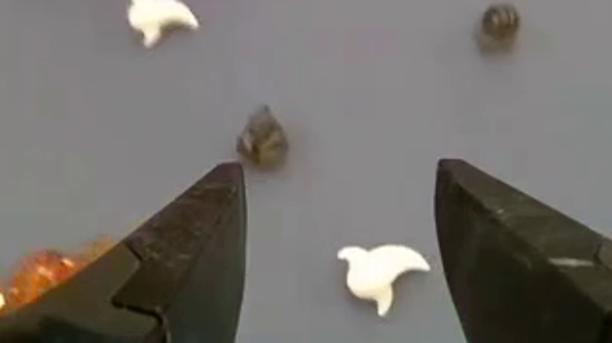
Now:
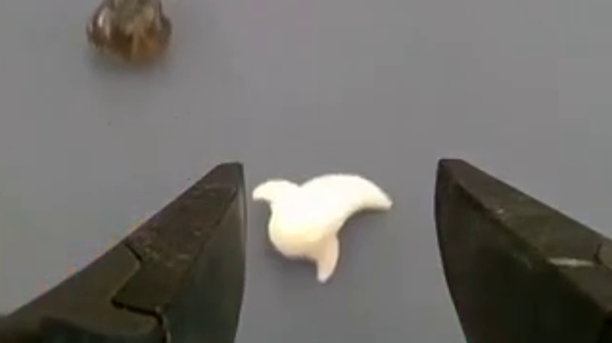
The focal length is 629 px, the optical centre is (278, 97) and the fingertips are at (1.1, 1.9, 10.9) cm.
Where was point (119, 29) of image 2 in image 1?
[256, 147]
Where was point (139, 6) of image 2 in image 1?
[268, 131]
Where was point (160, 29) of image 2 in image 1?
[281, 147]
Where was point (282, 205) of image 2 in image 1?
[356, 264]
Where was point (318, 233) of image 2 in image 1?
[379, 282]
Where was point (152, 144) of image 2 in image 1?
[276, 222]
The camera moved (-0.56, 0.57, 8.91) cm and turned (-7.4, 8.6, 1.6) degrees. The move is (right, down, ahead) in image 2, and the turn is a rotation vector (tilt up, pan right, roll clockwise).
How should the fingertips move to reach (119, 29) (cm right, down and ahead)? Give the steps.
Same point in image 1: (256, 147)
Lens distortion: small
With the camera's turn undone = (256, 147) rotated by (7.4, -8.6, -1.6) degrees = (161, 68)
Shift in x = 161 - 119 = 42 px
Pixels from centre = 161 - 278 = -117 px
Depth = (focal length * move right - pixels from centre * move ahead) / shift = (629 * (-0.56) - (-117) * 8.91) / 42 = (-352.24 - (-1042.47)) / 42 = 690.23 / 42 = 16.4 cm
Right of the camera = (x - centre x) * depth / focal length = (119 - 278) * 16.4 / 629 = -4.1 cm
Down from the camera = (y - centre y) * depth / focal length = (29 - 97) * 16.4 / 629 = -1.8 cm
From the fingertips = (right, down, depth) - fingertips = (-4.1, -1.8, 16.4) - (1.1, 1.9, 10.9) = (-5.2, -3.7, 5.5) cm
Between the fingers? no
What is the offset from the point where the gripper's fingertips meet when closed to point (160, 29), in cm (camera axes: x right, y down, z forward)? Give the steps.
Same point in image 1: (281, 147)
Lens distortion: small
With the camera's turn undone = (281, 147) rotated by (7.4, -8.6, -1.6) degrees = (186, 67)
Shift in y = 67 - 29 = 38 px
Pixels from centre = 67 - 97 = -30 px
Depth = (focal length * move down - pixels from centre * move ahead) / shift = (629 * 0.57 - (-30) * 8.91) / 38 = (358.53 - (-267.3)) / 38 = 625.83 / 38 = 16.5 cm
Right of the camera = (x - centre x) * depth / focal length = (160 - 278) * 16.5 / 629 = -3.1 cm
Down from the camera = (y - centre y) * depth / focal length = (29 - 97) * 16.5 / 629 = -1.8 cm
From the fingertips = (right, down, depth) - fingertips = (-3.1, -1.8, 16.5) - (1.1, 1.9, 10.9) = (-4.2, -3.7, 5.6) cm
Between the fingers? no
